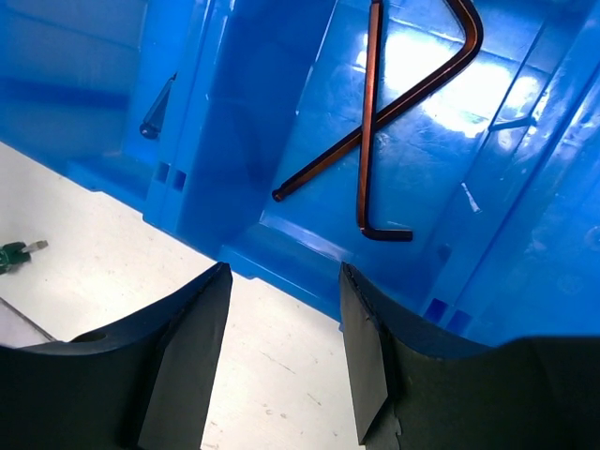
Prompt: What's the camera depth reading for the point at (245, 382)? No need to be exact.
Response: 35 cm

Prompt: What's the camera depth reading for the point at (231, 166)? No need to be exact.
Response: 22 cm

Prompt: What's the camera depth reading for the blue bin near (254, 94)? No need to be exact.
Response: 21 cm

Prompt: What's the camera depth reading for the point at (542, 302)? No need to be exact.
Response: 24 cm

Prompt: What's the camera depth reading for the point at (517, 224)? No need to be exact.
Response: 14 cm

